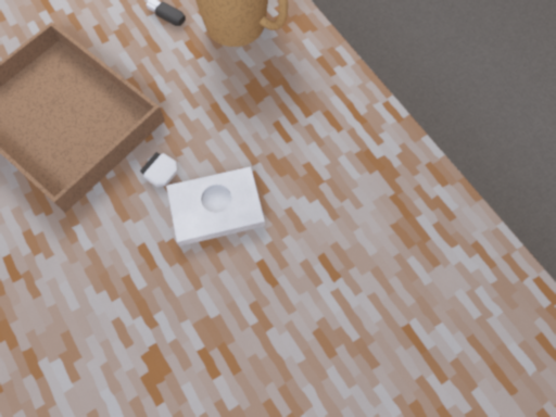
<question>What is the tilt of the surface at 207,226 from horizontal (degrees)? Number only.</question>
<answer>0</answer>
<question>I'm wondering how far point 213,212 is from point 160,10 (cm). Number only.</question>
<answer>26.7</answer>
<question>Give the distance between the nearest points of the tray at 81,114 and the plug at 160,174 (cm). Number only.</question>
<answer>2.5</answer>
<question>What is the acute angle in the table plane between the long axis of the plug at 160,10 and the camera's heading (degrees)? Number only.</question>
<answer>56</answer>
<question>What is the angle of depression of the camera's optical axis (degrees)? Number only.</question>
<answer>68</answer>
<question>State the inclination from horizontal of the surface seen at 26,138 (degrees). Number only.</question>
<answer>0</answer>
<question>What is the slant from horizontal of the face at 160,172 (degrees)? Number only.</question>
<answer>2</answer>
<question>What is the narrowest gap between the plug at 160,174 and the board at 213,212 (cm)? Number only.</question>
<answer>0.6</answer>
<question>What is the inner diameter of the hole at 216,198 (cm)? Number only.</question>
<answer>3.1</answer>
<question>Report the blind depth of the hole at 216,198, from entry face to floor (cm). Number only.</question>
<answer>0.8</answer>
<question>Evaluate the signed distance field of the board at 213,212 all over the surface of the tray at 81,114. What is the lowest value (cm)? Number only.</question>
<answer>6.4</answer>
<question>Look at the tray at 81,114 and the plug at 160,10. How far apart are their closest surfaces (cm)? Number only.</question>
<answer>9.6</answer>
